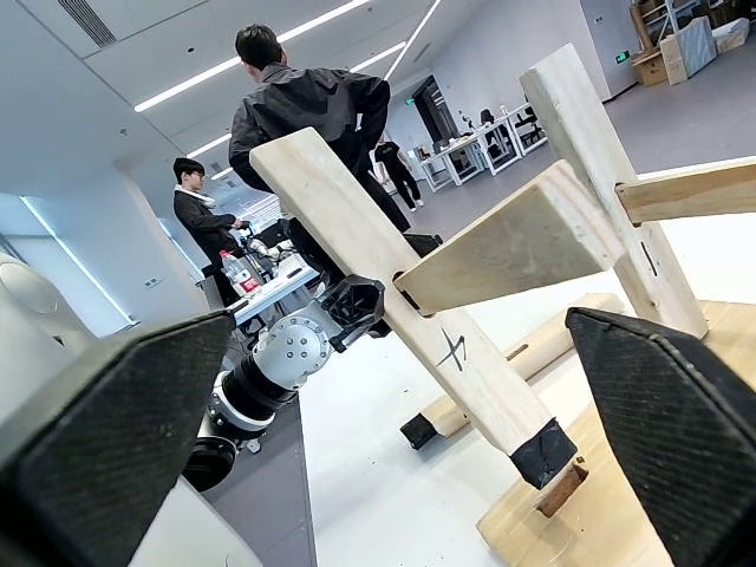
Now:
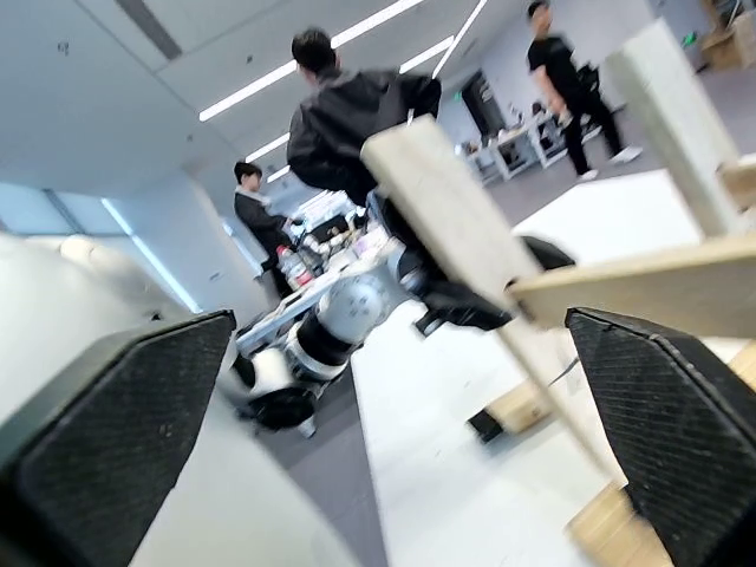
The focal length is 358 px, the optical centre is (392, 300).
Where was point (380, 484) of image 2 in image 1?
[317, 496]
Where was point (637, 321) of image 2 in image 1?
on the gripper
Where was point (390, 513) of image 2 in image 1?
[325, 524]
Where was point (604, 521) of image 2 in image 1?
[507, 518]
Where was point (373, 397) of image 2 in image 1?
[316, 406]
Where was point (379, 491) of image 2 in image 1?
[316, 503]
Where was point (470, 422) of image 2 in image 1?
[403, 429]
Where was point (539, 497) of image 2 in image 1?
[460, 499]
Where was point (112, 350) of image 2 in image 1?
on the gripper
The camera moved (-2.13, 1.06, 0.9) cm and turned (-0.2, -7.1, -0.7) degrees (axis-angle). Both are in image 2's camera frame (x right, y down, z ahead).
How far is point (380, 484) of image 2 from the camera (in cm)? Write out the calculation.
In image 1: (317, 496)
Lens distortion: small
With the camera's turn undone = (317, 496) rotated by (0.2, 7.1, 0.7) degrees = (360, 490)
Parallax in x = 360 − 380 = -20 px
Pixels from centre = 360 − 392 = -32 px
Depth = (focal length × move right − pixels from centre × move ahead) / parallax = (358 × (-2.13) − (-32) × 0.9) / (-20) = (-762.54 − (-28.8)) / (-20) = -733.74 / (-20) = 36.7 cm
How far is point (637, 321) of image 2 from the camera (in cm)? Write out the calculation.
In image 1: it moves with the camera, so can't triangulate
Depth ≈ 7.7 cm
